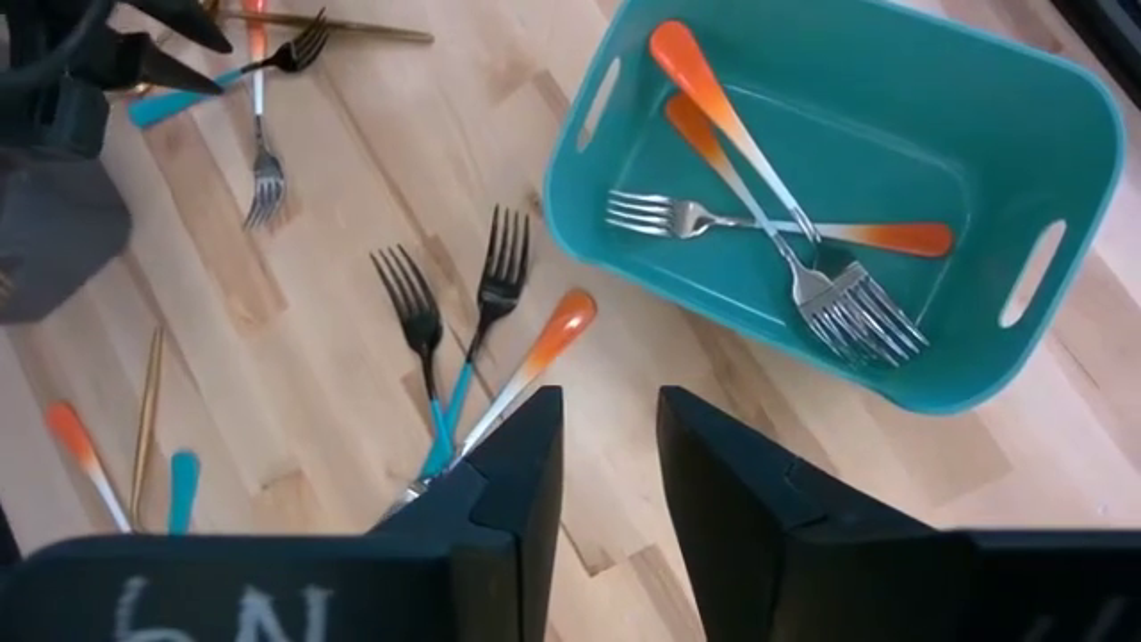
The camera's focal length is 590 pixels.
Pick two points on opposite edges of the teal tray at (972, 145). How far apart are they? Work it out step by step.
Real span ≈ 20.8 cm
Edges: (594, 55), (1074, 274)
Span in the image = √((1074 − 594)² + (274 − 55)²) = 528 px
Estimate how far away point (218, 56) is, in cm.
39.3
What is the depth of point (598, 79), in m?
0.265
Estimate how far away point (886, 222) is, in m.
0.297
